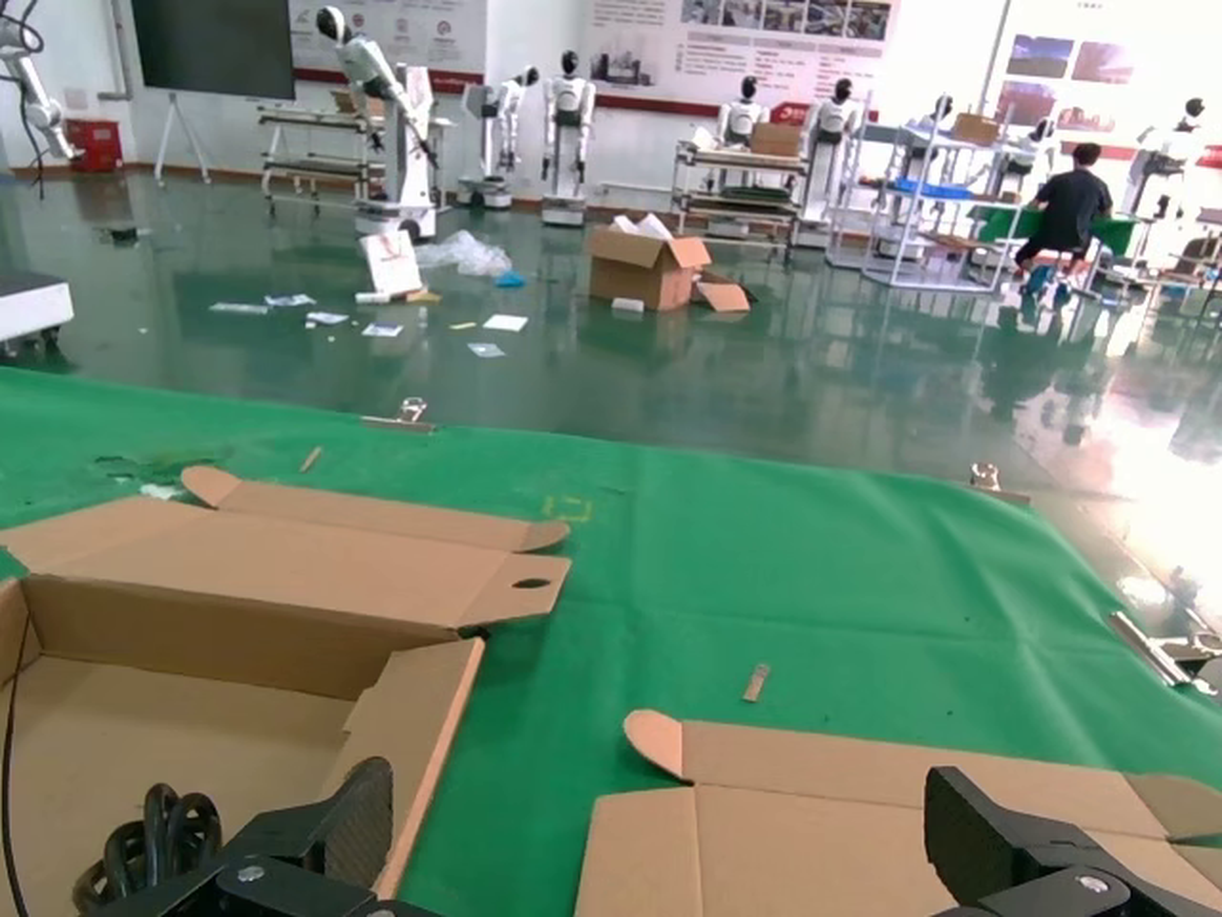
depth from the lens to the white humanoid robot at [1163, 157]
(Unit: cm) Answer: about 489.9 cm
